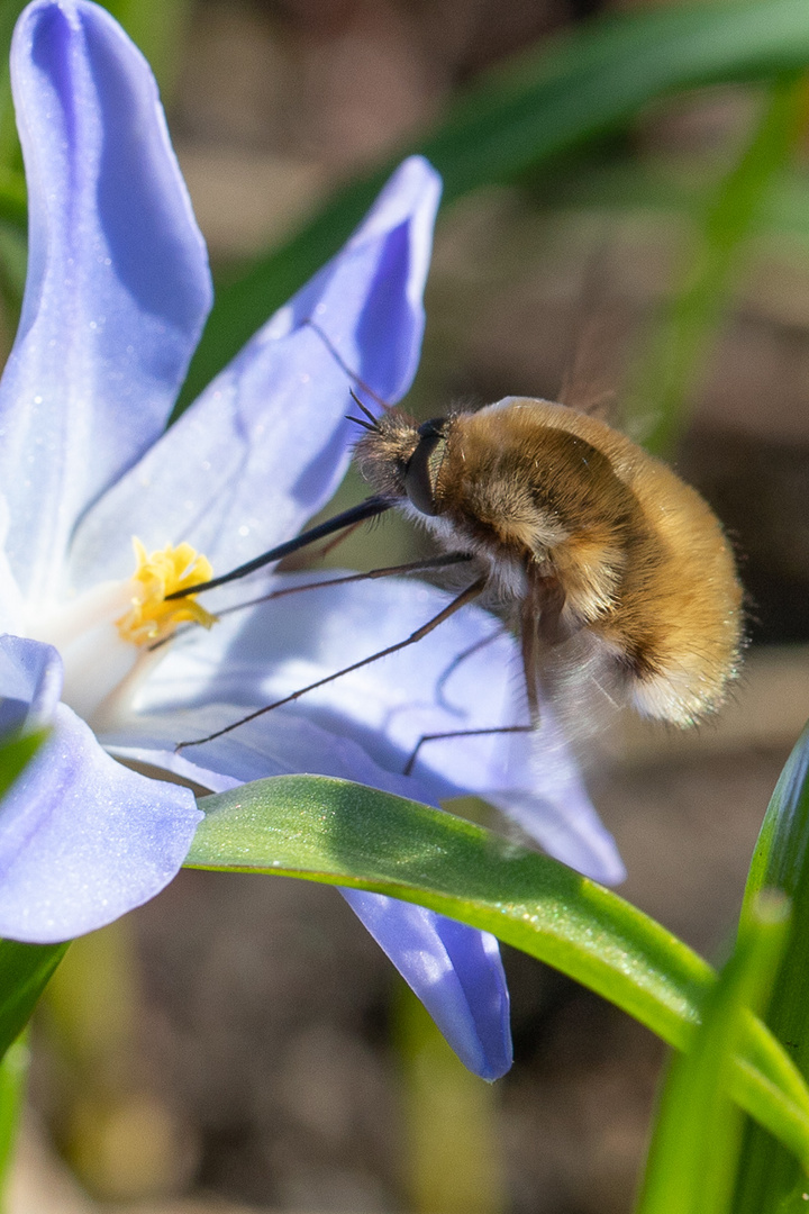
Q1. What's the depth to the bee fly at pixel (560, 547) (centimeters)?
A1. 4.3 centimeters

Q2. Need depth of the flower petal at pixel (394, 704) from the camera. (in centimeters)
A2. 4.9 centimeters

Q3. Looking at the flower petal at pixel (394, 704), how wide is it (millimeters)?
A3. 5 millimeters

